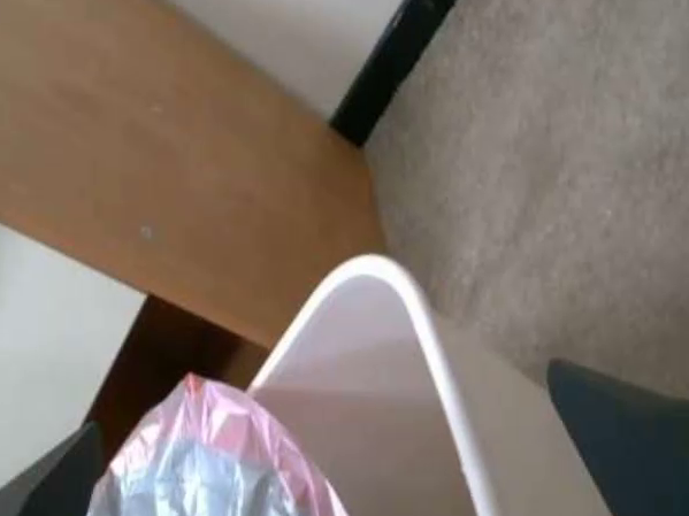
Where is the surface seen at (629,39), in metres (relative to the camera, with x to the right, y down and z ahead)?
(0.228, -0.131, 0.487)

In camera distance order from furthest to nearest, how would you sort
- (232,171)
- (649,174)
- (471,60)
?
(471,60) → (232,171) → (649,174)

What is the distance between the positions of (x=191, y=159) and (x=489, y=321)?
286mm

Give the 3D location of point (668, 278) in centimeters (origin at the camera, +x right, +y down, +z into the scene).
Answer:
(22.2, 1.2, 40.7)

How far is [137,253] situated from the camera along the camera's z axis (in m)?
0.39

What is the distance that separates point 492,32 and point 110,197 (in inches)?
16.24

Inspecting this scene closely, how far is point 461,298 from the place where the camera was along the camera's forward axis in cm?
54.7

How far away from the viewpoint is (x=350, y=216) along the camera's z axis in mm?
633

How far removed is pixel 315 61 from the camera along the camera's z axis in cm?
67.9

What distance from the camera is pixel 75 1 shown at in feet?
1.62

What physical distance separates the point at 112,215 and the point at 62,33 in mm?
151

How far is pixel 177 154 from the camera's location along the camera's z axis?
1.578 feet

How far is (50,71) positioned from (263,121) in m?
0.24

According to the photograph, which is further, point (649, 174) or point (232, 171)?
point (232, 171)

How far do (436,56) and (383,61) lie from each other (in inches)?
2.44

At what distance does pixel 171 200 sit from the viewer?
1.455 ft

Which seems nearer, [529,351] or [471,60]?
[529,351]

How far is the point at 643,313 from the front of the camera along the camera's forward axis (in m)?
0.41

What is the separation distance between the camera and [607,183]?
0.47m

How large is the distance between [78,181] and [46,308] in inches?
2.84

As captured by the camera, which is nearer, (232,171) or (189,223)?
(189,223)

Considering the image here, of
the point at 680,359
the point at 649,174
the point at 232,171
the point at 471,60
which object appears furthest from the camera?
the point at 471,60

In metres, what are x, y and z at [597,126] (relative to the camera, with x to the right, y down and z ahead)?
(0.205, -0.079, 0.487)
